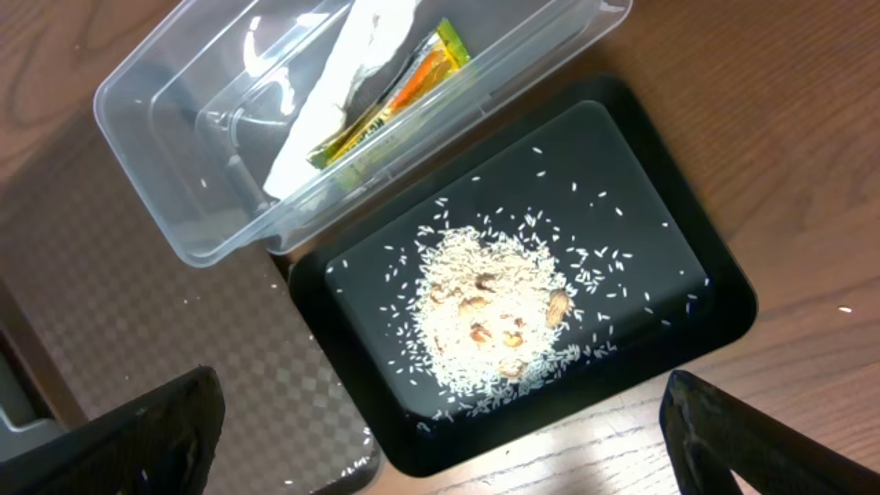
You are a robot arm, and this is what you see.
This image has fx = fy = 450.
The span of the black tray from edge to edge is 20 centimeters.
